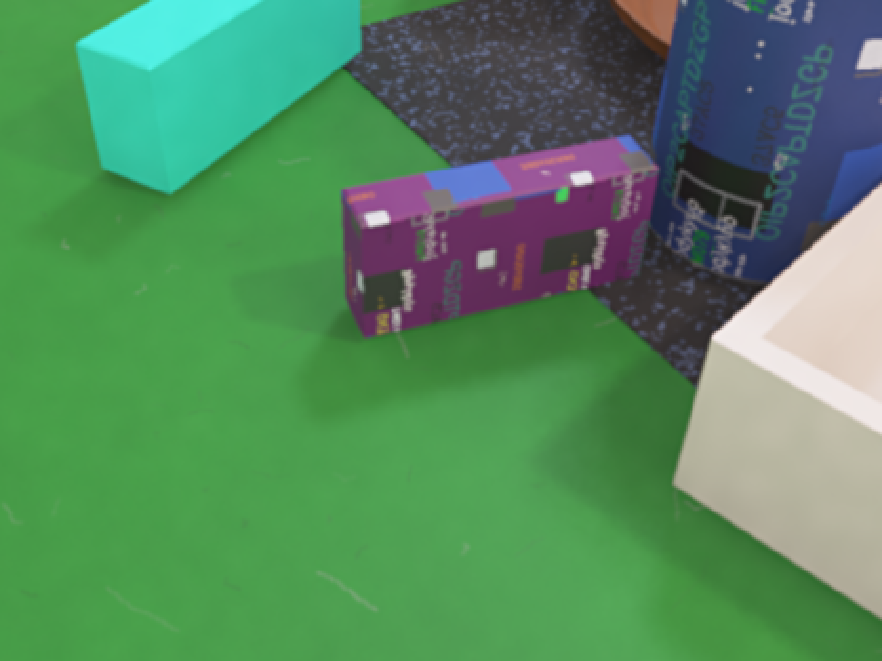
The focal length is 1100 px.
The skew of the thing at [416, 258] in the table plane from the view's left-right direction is 21 deg.
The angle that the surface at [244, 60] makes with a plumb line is 0 deg.
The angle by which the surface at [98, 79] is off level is 90 deg.
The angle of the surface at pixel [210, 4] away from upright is 90 deg.
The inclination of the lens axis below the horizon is 42 deg.
